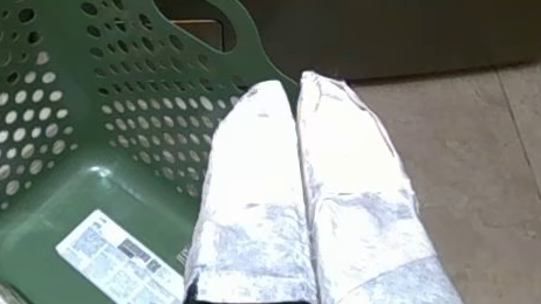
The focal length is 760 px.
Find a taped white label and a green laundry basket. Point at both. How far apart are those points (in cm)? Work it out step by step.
Taped white label: at (127, 271), depth ≈ 83.0 cm
Green laundry basket: at (38, 108), depth ≈ 81.2 cm
Difference across the image ≈ 20.3 cm
Depth difference = 83.0 − 81.2 = 1.8 cm
Total distance = √(difference across the image² + depth difference²) = √(20.3² + 1.8²) = 20.4 cm
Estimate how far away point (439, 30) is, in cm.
90.0
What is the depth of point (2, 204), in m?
0.846
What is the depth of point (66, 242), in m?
0.851
